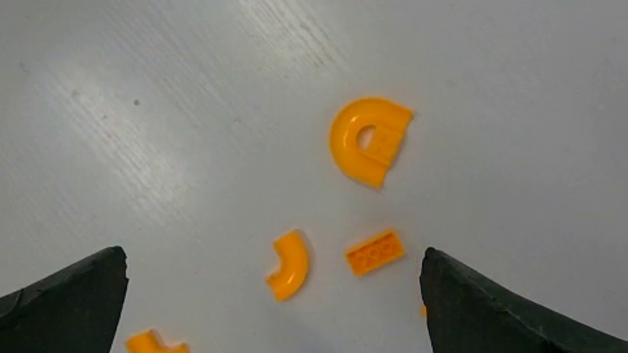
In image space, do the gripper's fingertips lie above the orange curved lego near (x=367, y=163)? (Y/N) N.
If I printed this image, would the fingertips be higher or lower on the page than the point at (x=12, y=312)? Higher.
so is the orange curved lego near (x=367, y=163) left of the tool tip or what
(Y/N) N.
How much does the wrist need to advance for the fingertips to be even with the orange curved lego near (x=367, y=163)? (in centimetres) 12.3 centimetres.
